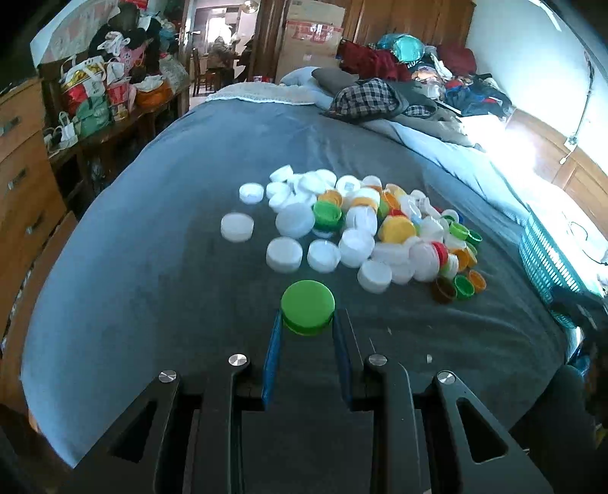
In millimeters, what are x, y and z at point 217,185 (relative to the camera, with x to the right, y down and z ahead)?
(-113, -93, 277)

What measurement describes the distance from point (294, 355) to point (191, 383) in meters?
0.09

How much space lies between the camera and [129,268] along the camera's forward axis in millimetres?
167

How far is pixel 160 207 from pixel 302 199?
16.5cm

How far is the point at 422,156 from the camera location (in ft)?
2.01

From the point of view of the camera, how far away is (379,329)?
6.84 inches

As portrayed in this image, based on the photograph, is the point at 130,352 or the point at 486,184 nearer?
the point at 130,352

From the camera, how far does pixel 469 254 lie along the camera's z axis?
24.4 centimetres

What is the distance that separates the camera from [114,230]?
0.19 meters

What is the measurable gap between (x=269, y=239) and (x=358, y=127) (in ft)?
2.10

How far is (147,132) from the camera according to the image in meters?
0.94

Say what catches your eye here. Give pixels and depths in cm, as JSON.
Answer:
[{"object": "matt grey cloth bedcover", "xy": [171, 213], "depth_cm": 22.5}, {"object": "round green plastic cap", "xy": [308, 307], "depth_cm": 11.9}]

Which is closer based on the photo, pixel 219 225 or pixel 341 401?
pixel 341 401

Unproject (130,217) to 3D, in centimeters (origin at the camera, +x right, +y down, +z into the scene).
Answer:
(-19.7, -4.5, 20.9)

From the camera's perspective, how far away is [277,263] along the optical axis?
19.7cm

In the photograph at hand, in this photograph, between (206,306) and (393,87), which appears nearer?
(206,306)

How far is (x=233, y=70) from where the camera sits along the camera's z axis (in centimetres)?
289.6

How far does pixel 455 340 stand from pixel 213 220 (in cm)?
26.8
